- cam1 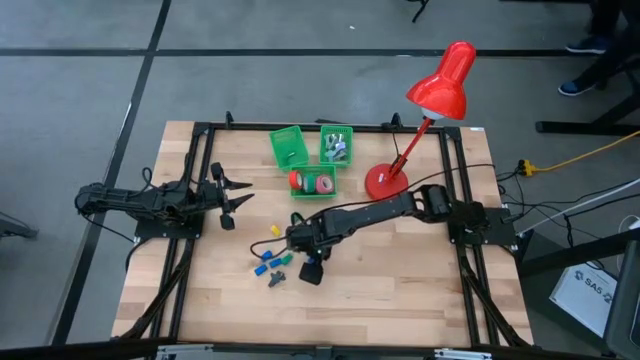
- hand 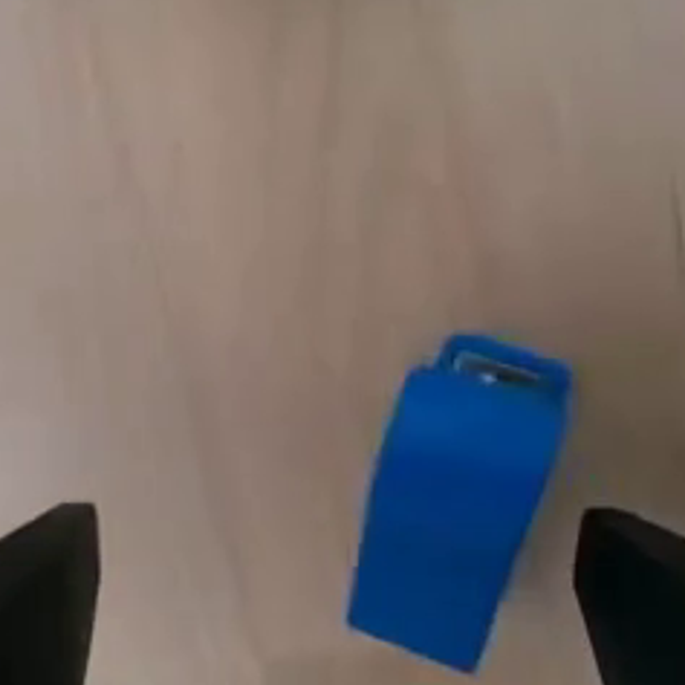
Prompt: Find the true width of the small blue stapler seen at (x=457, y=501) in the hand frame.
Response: The physical width of the small blue stapler seen at (x=457, y=501) in the hand frame comes out to 0.7 inches.

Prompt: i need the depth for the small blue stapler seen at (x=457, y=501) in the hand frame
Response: From where the picture was taken, the small blue stapler seen at (x=457, y=501) in the hand frame is about 4.1 inches away.

